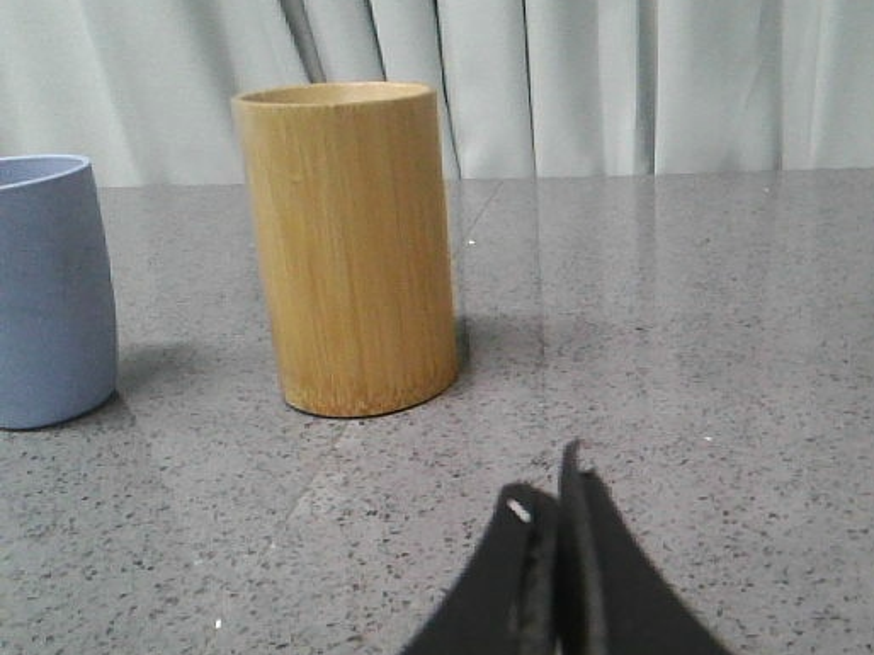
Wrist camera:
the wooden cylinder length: 14.9 cm
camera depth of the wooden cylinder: 31.6 cm
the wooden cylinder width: 7.7 cm
